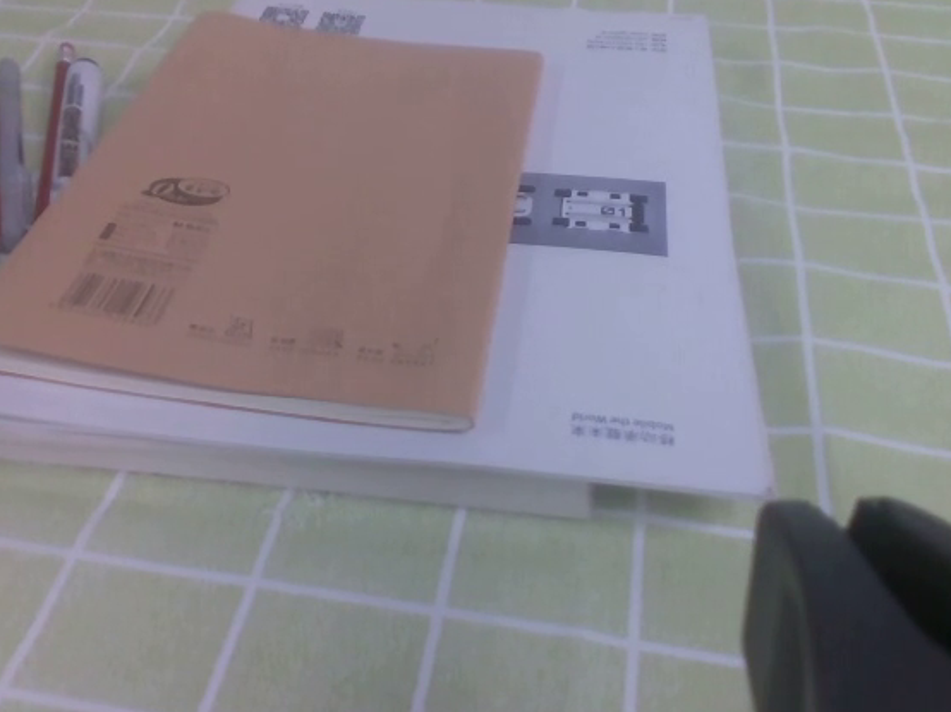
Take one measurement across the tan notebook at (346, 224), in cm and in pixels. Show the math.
True size: about 13.9 cm
Opposite edges: (68, 188), (506, 245)
Size in the image = sqrt((506 - 68)^2 + (245 - 188)^2) = 442 px
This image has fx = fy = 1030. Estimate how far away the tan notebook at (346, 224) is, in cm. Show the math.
Depth = focal length * true size / size in the image = 1030 * 13.9 / 442 = 32.4 cm
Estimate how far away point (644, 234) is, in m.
0.340
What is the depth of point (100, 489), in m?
0.285
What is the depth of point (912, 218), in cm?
38.1
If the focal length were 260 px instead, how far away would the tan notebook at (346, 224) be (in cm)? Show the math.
Depth = focal length * true size / size in the image = 260 * 13.9 / 442 = 8.2 cm
